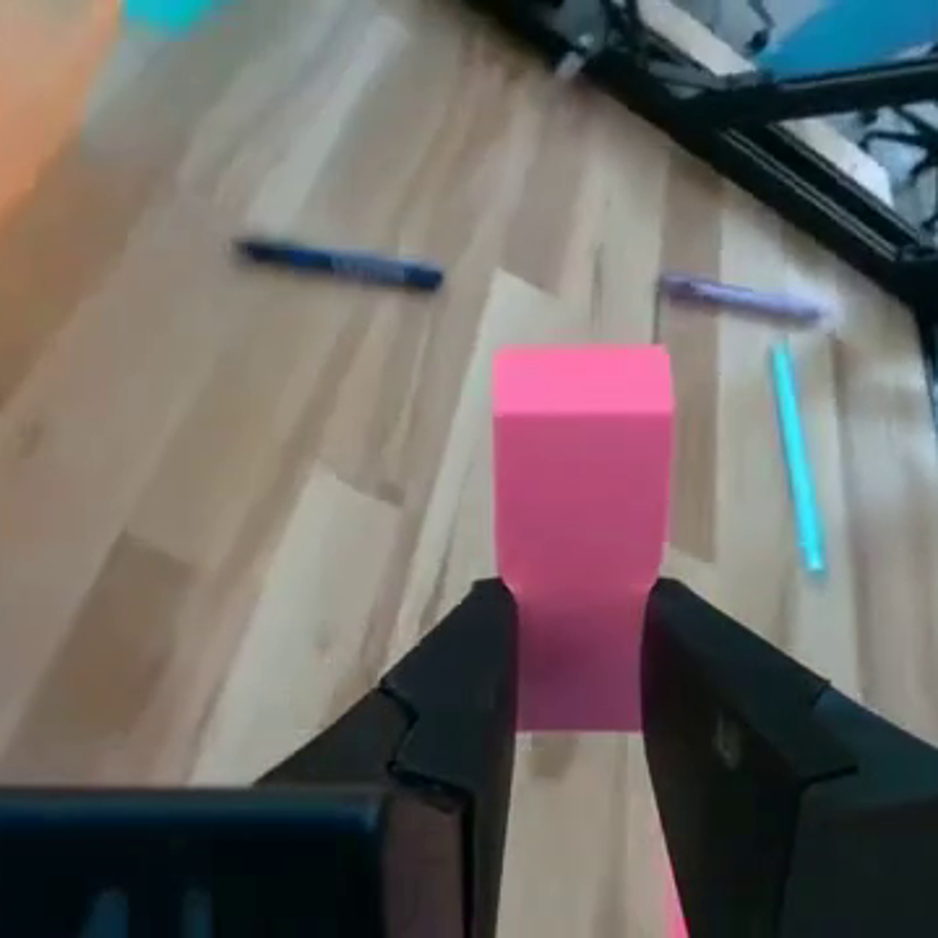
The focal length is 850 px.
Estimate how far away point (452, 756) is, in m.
0.064
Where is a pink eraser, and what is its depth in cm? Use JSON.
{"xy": [582, 399], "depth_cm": 9.4}
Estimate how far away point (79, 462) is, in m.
0.245
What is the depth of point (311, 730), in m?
0.244
